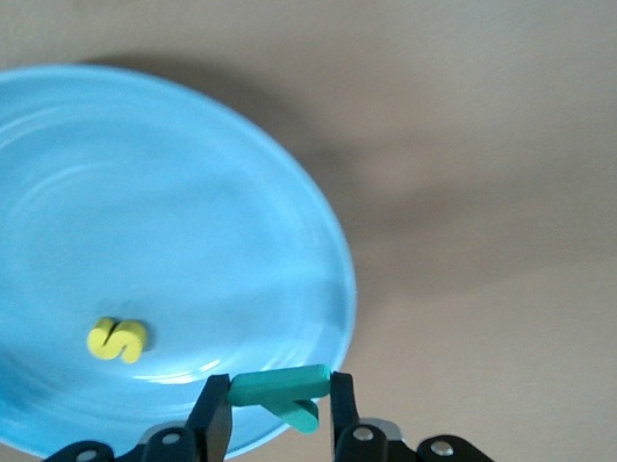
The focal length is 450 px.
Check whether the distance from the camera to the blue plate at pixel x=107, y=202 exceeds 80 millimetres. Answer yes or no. Yes
